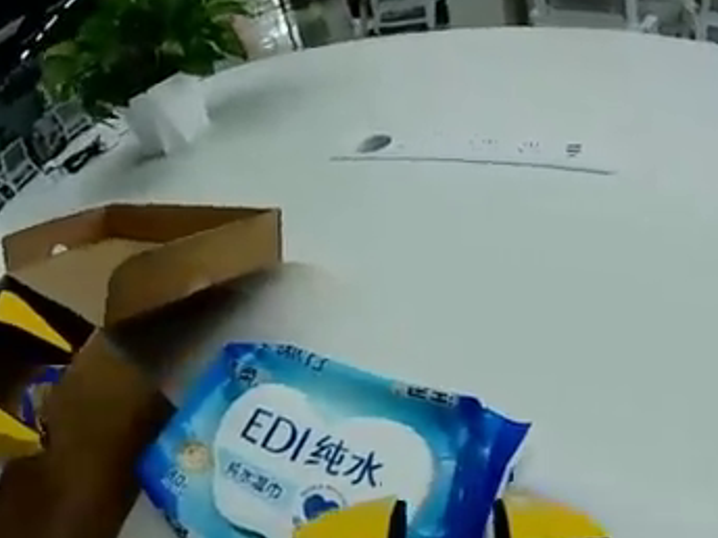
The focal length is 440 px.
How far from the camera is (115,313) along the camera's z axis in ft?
0.700

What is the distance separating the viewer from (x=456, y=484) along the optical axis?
0.147 meters

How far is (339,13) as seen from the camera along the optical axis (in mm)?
4845

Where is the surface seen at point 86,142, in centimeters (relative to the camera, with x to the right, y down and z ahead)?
(-96.7, -44.7, 127.7)

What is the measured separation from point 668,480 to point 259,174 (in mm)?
494

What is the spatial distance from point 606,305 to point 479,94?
38.1 cm

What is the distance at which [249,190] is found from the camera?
19.08 inches

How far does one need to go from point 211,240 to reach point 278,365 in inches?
3.71

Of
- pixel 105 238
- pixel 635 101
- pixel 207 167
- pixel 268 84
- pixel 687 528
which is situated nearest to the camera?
pixel 687 528

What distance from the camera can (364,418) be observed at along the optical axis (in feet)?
0.604

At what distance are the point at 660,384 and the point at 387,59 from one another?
0.751 meters

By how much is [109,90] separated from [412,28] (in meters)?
2.852

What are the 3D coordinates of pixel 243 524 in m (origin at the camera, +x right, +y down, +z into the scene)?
(-0.055, 0.106, 0.162)

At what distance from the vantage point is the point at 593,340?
216mm

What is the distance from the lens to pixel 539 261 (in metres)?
0.274

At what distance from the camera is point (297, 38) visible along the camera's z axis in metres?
5.153

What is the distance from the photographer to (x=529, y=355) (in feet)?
0.736

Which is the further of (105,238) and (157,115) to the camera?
(157,115)

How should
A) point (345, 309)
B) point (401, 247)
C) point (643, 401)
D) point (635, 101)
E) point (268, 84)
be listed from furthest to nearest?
1. point (268, 84)
2. point (635, 101)
3. point (401, 247)
4. point (345, 309)
5. point (643, 401)

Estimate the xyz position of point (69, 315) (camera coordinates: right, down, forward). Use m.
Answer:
(-0.197, 0.025, 0.248)

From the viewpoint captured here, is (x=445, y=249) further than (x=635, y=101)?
No

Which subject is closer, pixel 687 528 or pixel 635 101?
pixel 687 528

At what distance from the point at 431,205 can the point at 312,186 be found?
0.461 feet
